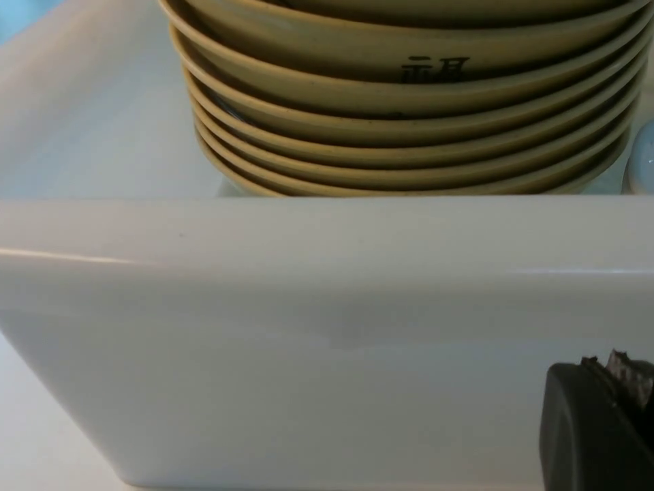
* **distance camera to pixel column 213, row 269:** 0.117 m
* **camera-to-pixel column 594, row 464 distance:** 0.082 m
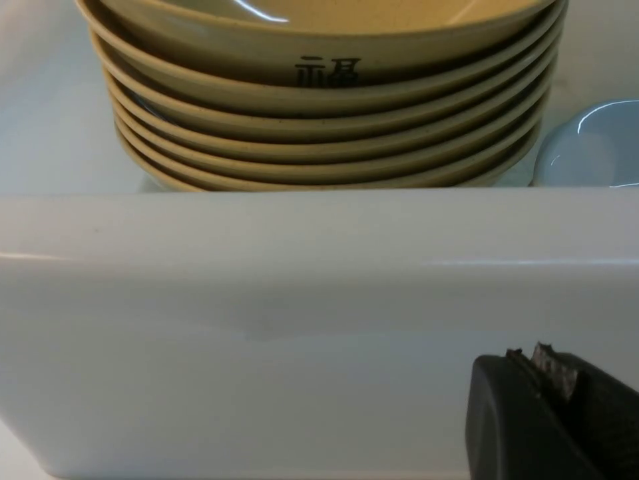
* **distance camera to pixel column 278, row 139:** 0.213 m
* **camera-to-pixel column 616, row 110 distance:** 0.280 m
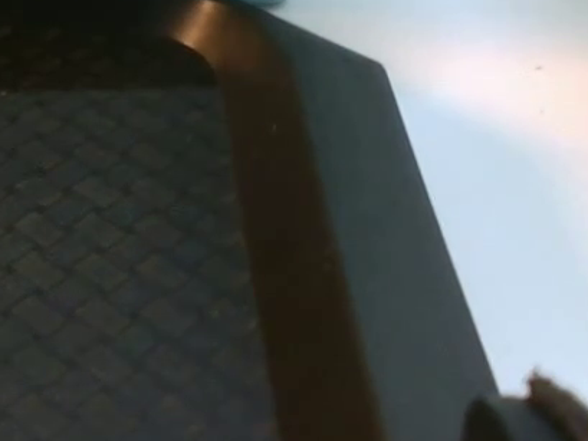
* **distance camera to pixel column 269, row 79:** 0.376 m
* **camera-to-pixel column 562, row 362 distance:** 0.334 m
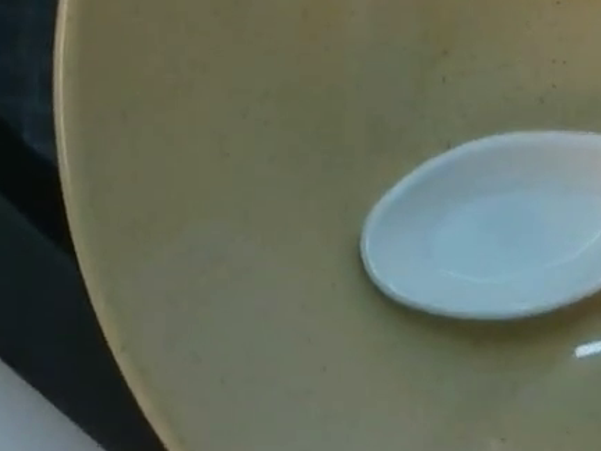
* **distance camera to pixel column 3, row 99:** 0.289 m
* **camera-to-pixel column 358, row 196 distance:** 0.280 m
